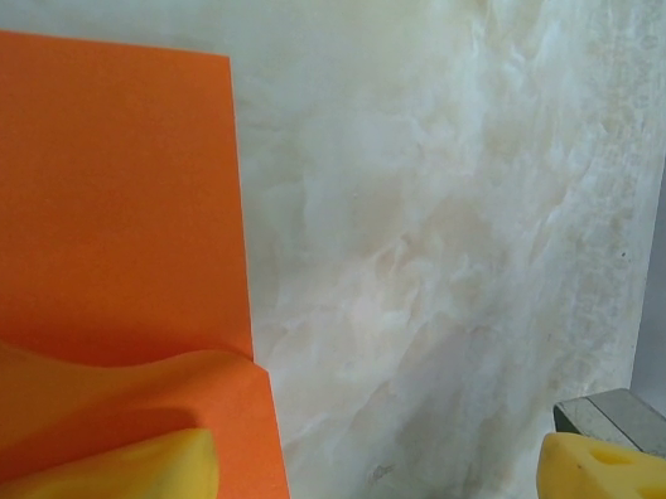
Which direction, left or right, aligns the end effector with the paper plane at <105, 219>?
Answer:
Left, judging by the image.
